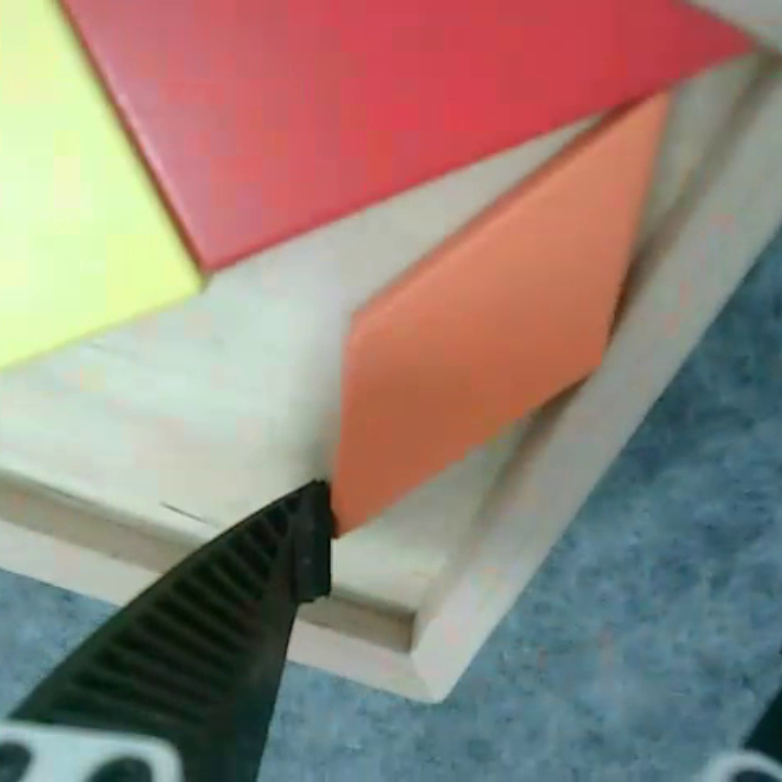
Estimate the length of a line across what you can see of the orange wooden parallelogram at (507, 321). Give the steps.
Real size ≈ 2.8 cm
Endpoints: (445, 240), (562, 392)
Size in pixels = √((562 − 445)² + (392 − 240)²) = 192 px
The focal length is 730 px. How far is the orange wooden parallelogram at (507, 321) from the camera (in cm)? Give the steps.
Depth = focal length × real size / size in pixels = 730 × 2.8 / 192 = 10.6 cm
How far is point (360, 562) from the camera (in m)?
0.13
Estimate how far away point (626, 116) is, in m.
0.09
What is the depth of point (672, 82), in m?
0.09
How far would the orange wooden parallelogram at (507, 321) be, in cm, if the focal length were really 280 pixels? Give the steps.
Depth = focal length × real size / size in pixels = 280 × 2.8 / 192 = 4.1 cm
